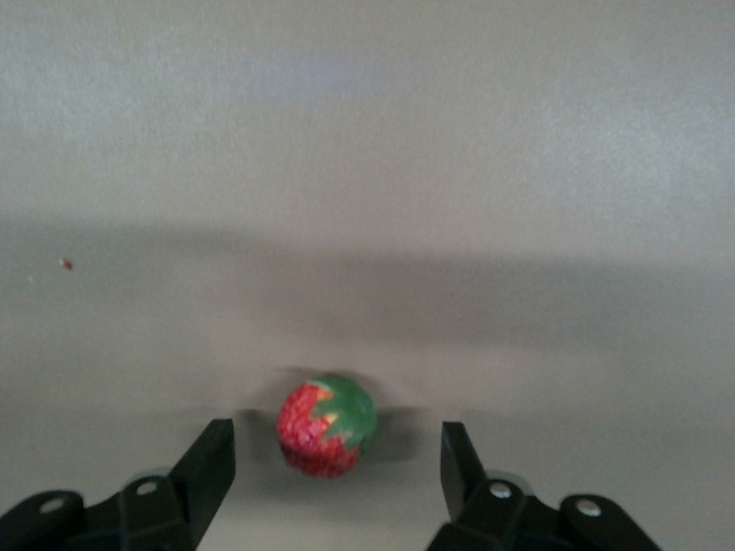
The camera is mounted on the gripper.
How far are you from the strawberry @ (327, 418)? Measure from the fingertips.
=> 29 mm in a straight line.
